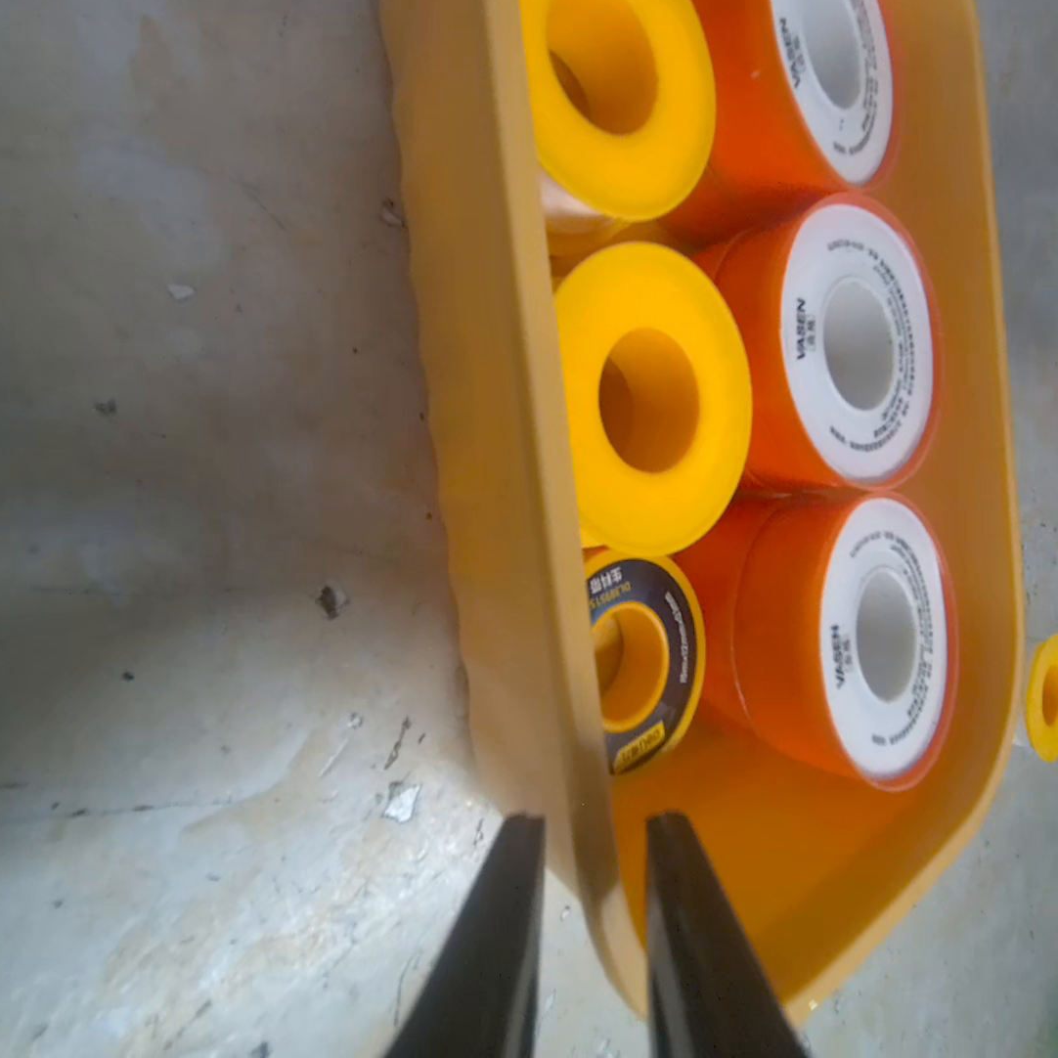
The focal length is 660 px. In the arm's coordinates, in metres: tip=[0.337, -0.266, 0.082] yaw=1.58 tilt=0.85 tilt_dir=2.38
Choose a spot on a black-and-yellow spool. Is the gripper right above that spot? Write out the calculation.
Black-and-yellow spool: pixel (645, 611)
Spot straight below the gripper: (420, 738)
Offset right in the picture ≈ 0.033 m
Offset up in the picture ≈ 0.028 m
Picture right, in the arm's axes = (cos(yaw), sin(yaw)) = (cos(1.58), sin(1.58)) = (-0.009, 1.000)
Picture up, in the arm's axes = (-sin(yaw), cos(yaw)) = (-1.000, -0.009)
Move = offset right × picture right + offset up × picture up = 0.033 × (-0.009, 1.000) + 0.028 × (-1.000, -0.009) = (-0.028, 0.033) m
Target = tip + move = (0.337, -0.266) + (-0.028, 0.033) = (0.309, -0.233) m
Distance to move = √((-0.028)² + 0.033²) = 0.043 m
Lined up (within 0.02 m)? 0.043 ≥ 0.02, so no
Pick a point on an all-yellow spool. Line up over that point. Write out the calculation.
All-yellow spool: pixel (619, 62)
Spot straight below the gripper: (420, 738)
Offset right in the picture ≈ 0.016 m
Offset up in the picture ≈ 0.131 m
Picture right, in the arm's axes = (cos(yaw), sin(yaw)) = (cos(1.58), sin(1.58)) = (-0.009, 1.000)
Picture up, in the arm's axes = (-sin(yaw), cos(yaw)) = (-1.000, -0.009)
Move = offset right × picture right + offset up × picture up = 0.016 × (-0.009, 1.000) + 0.131 × (-1.000, -0.009) = (-0.131, 0.015) m
Target = tip + move = (0.337, -0.266) + (-0.131, 0.015) = (0.206, -0.251) m
Distance to move = √((-0.131)² + 0.015²) = 0.132 m
Lined up before the move (within 0.02 m)? 0.132 ≥ 0.02, so no
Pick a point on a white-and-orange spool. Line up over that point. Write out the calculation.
White-and-orange spool: pixel (821, 579)
Spot straight below the gripper: (420, 738)
Offset right in the picture ≈ 0.066 m
Offset up in the picture ≈ 0.033 m
Picture right, in the arm's axes = (cos(yaw), sin(yaw)) = (cos(1.58), sin(1.58)) = (-0.009, 1.000)
Picture up, in the arm's axes = (-sin(yaw), cos(yaw)) = (-1.000, -0.009)
Move = offset right × picture right + offset up × picture up = 0.066 × (-0.009, 1.000) + 0.033 × (-1.000, -0.009) = (-0.034, 0.066) m
Target = tip + move = (0.337, -0.266) + (-0.034, 0.066) = (0.303, -0.200) m
Distance to move = √((-0.034)² + 0.066²) = 0.074 m
Lined up before the move (within 0.02 m)? 0.074 ≥ 0.02, so no
